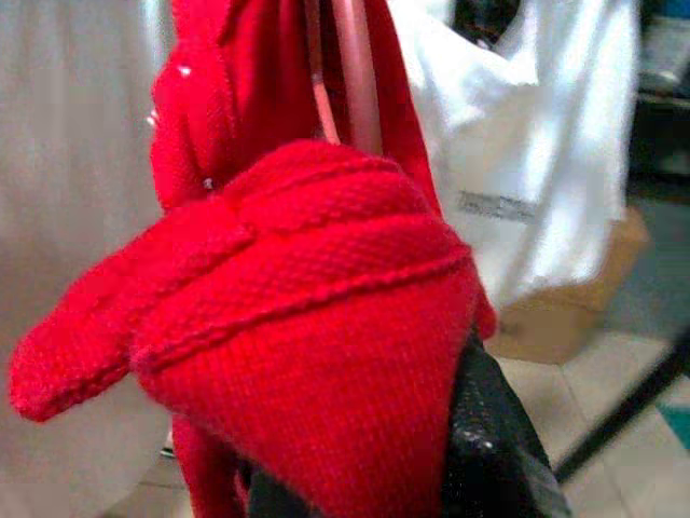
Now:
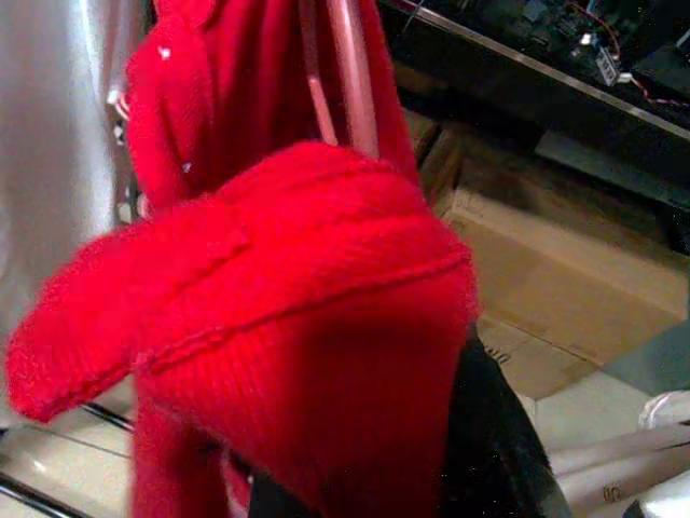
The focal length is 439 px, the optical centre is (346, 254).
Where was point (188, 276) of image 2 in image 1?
on the gripper
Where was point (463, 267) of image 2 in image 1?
on the gripper
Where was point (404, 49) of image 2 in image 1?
hidden
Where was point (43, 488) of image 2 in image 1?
out of view
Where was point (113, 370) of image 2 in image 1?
on the gripper
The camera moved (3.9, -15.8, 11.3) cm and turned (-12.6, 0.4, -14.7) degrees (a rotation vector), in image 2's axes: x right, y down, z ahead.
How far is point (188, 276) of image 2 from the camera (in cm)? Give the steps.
Match in image 1: it moves with the camera, so can't triangulate
Depth by eye ≈ 5.3 cm
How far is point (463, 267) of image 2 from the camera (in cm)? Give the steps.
Match in image 1: it moves with the camera, so can't triangulate
Depth by eye ≈ 6.0 cm
